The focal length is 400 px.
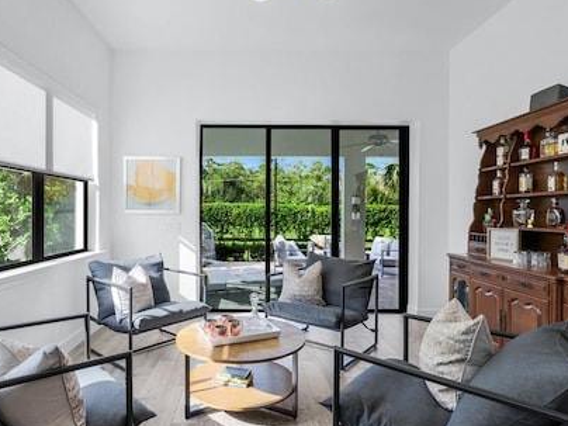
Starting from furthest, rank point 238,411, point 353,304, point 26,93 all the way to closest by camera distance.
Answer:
point 353,304 → point 26,93 → point 238,411

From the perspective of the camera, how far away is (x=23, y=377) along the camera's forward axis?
4.24 feet

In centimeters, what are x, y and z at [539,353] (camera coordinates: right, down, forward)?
(91, 51, 153)

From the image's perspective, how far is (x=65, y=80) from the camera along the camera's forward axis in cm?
332

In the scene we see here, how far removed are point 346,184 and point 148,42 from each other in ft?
9.13

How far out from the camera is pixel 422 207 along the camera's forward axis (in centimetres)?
483

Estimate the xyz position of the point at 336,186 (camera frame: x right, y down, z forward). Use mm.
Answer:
(612, -322, 4922)

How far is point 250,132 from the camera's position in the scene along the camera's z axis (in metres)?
4.78

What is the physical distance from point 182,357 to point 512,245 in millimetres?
2819

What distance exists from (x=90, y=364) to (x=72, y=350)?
228 centimetres

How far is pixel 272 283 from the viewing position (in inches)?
189

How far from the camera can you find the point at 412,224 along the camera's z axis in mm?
4886

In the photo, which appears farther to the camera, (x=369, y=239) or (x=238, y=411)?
(x=369, y=239)

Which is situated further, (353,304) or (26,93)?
(353,304)

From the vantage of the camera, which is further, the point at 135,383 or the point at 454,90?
the point at 454,90

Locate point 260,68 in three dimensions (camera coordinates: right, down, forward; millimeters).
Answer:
(-286, -1665, 4623)

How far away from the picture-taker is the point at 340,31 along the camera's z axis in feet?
13.7

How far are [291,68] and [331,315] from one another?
9.34 ft

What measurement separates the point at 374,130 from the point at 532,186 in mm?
1962

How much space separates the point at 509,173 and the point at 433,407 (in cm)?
240

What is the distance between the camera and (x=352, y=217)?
4.96 m

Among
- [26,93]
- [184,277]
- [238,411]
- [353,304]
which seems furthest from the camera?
[184,277]

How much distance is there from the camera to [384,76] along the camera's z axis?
188 inches
